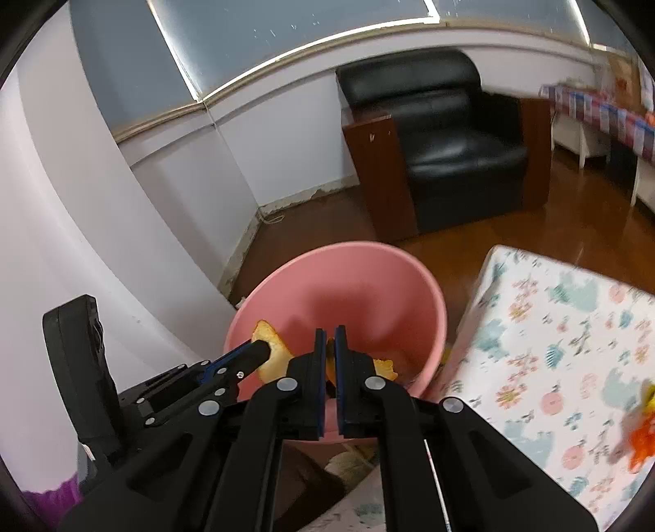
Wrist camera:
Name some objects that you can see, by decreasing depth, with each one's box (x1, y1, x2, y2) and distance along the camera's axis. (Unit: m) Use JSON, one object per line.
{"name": "black leather armchair", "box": [337, 48, 529, 233], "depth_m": 0.803}
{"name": "pink plastic basin", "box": [224, 241, 447, 442], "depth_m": 0.328}

